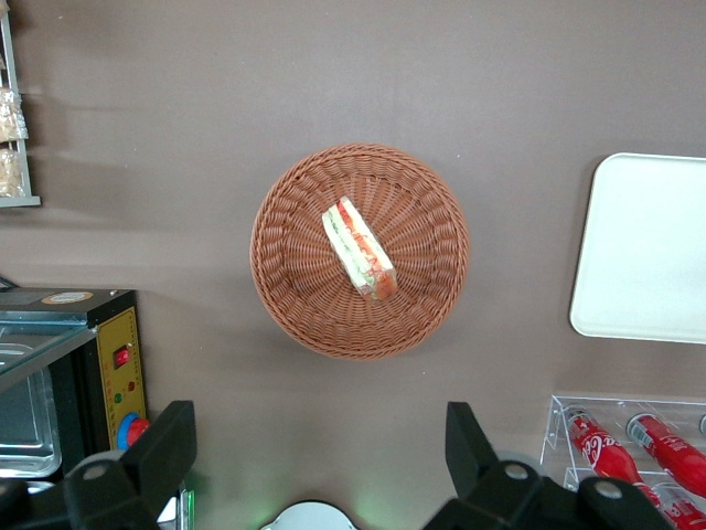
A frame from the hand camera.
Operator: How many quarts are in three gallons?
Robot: 12 quarts
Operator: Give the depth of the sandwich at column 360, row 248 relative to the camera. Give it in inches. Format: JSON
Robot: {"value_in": 20.7}
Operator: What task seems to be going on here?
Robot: The robot seems to be moving a wrapped sandwich into or out of a basket.
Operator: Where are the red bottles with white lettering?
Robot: They are in the clear container.
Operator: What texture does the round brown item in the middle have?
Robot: A woven wicker texture
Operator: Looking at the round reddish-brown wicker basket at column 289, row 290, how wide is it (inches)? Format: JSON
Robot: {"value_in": 11.5}
